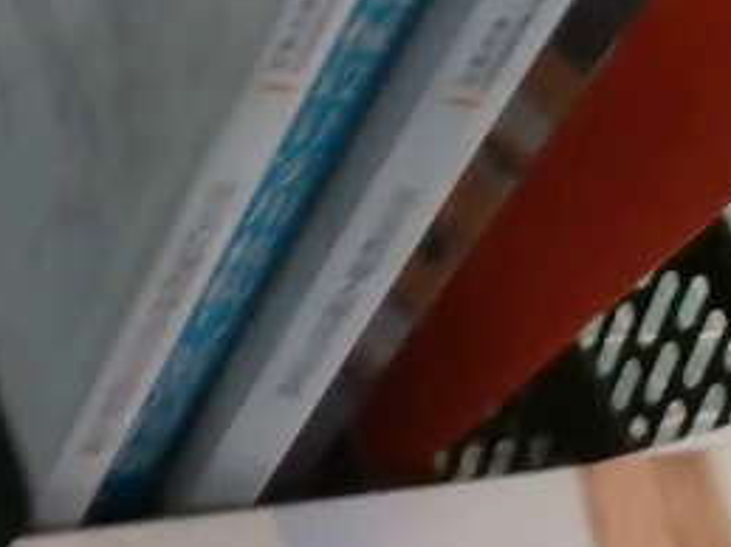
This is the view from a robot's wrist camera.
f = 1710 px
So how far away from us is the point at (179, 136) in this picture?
About 30.3 centimetres.
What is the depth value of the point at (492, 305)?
About 42.2 centimetres.
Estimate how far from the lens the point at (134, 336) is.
About 32.4 centimetres.
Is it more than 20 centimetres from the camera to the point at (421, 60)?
Yes.
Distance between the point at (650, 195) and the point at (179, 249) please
About 13.1 centimetres.
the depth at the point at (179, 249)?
About 30.9 centimetres.
